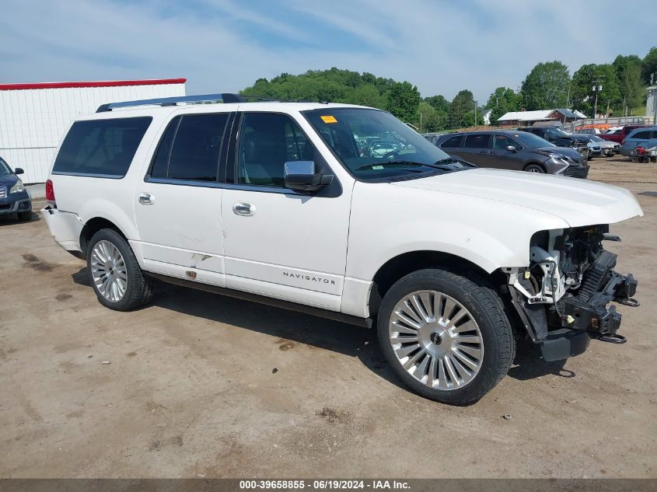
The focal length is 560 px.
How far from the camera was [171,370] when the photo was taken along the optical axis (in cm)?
442

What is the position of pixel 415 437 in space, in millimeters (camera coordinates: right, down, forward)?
(532, 1174, 3400)

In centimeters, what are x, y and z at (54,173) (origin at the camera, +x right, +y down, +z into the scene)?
(-297, -78, 603)

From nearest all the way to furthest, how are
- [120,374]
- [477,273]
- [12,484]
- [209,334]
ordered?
[12,484] < [477,273] < [120,374] < [209,334]

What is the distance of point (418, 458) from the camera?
3197 mm

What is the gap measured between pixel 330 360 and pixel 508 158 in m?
12.3

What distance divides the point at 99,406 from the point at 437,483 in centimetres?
236

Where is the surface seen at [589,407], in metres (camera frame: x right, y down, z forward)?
(1.75, 1.08, 3.71)

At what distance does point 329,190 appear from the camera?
4.02m

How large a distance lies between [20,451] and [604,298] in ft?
12.7

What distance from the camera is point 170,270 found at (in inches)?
202

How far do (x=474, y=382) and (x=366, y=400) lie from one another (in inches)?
29.9

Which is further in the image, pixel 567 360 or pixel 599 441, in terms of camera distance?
pixel 567 360

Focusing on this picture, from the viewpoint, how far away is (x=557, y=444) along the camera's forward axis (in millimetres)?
3303

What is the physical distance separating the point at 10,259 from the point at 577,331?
810 centimetres

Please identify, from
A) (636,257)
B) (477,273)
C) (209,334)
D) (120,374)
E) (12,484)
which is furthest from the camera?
(636,257)

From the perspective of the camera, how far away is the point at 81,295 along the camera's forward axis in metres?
6.45

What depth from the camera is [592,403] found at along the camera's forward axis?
148 inches

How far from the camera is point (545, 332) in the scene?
3.51 metres

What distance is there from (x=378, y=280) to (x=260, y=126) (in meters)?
1.62

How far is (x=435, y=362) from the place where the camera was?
3770mm

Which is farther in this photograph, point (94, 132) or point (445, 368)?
point (94, 132)

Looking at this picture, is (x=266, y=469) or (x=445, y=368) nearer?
(x=266, y=469)
